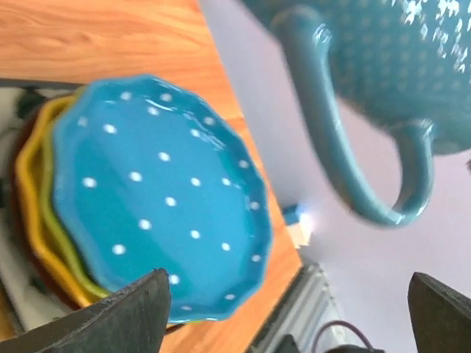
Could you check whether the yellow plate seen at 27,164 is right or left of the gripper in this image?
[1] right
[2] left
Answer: 2
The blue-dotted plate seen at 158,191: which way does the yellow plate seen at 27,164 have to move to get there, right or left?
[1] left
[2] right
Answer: 2
